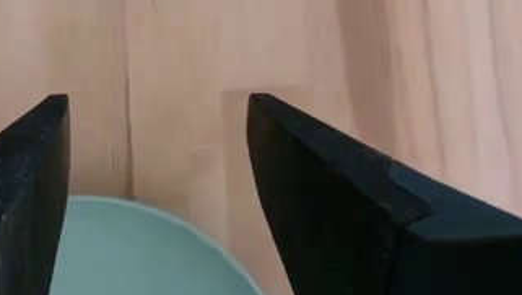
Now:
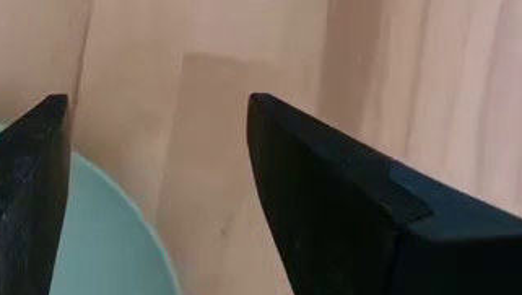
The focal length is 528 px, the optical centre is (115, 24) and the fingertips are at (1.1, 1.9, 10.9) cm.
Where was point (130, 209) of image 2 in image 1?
[204, 242]
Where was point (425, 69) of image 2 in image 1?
[438, 67]
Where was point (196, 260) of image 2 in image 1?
[278, 280]
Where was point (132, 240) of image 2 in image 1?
[210, 268]
